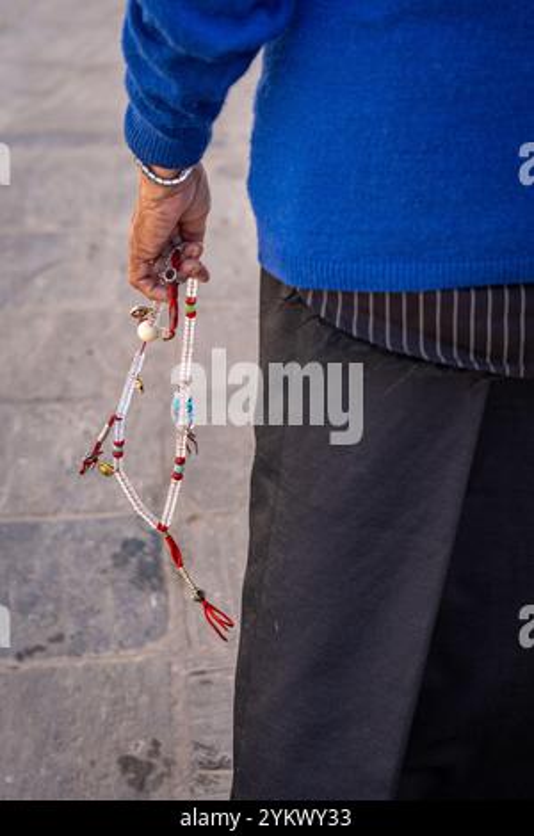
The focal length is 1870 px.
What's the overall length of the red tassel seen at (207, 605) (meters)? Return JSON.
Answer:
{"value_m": 0.105}
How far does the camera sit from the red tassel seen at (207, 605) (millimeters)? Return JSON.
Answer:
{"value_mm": 1563}
